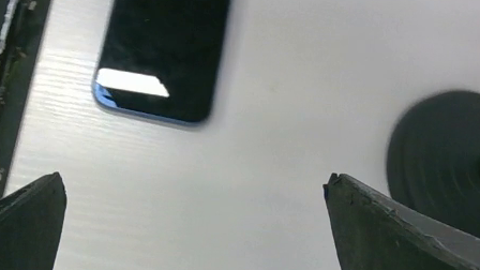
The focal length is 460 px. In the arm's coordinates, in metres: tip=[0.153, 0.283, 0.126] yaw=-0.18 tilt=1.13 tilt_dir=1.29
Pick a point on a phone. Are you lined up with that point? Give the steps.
Phone: pixel (156, 73)
Where the gripper would land if it went straight down: (152, 207)
Offset right in the picture: about 0.000 m
Offset up in the picture: about 0.077 m
Picture right, in the arm's axes = (cos(yaw), sin(yaw)) = (cos(-0.18), sin(-0.18)) = (0.984, -0.179)
Picture up, in the arm's axes = (-sin(yaw), cos(yaw)) = (0.179, 0.984)
Move = offset right * picture right + offset up * picture up = 0.000 * (0.984, -0.179) + 0.077 * (0.179, 0.984) = (0.014, 0.076) m
Target = tip + move = (0.153, 0.283) + (0.014, 0.076) = (0.167, 0.359) m
Distance to move = sqrt(0.014^2 + 0.076^2) = 0.077 m
Lined up (within 0.02 m)? 0.077 >= 0.02, so no
